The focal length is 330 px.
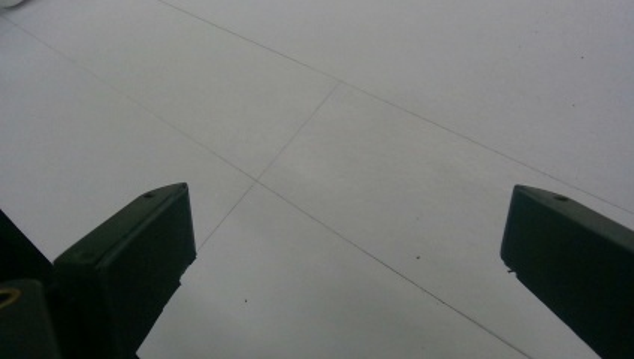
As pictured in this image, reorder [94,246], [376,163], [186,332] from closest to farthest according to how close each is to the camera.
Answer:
[94,246] → [186,332] → [376,163]

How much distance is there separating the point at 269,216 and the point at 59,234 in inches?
5.30

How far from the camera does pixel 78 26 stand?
29.3 centimetres

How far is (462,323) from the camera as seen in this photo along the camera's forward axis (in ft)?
0.498

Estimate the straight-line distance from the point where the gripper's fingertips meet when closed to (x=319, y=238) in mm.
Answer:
71

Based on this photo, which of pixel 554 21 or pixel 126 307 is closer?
pixel 126 307

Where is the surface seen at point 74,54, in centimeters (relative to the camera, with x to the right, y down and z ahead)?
(-20.7, -10.8, 27.6)

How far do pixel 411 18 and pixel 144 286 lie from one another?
25.6 centimetres

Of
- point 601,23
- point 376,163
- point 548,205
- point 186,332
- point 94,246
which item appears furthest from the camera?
point 601,23

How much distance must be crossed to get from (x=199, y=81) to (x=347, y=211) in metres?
0.153

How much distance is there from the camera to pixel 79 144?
0.231m

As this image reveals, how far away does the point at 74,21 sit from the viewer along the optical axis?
297mm

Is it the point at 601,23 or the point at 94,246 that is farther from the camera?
the point at 601,23

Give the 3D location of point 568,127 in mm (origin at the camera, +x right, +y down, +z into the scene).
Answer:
(150, -31, 190)

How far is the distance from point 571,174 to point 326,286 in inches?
5.82

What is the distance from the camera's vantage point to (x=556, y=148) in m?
0.185

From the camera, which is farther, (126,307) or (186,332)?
(186,332)

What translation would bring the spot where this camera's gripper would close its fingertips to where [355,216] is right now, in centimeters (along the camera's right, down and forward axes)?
(1.3, 1.2, 7.0)

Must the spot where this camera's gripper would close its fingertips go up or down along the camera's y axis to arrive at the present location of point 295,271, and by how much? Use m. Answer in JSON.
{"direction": "down", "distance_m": 0.040}

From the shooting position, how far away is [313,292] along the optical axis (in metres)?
0.167

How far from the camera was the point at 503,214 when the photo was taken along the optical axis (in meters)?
0.172

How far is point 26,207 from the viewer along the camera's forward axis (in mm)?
213

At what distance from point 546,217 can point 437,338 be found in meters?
0.095

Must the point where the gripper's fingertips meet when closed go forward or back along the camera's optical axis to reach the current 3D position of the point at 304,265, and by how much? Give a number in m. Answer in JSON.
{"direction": "forward", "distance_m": 0.061}

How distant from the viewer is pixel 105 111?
24.2 cm

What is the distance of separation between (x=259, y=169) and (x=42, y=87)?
208mm

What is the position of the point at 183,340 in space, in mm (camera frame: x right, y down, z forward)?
(-67, 81, 164)
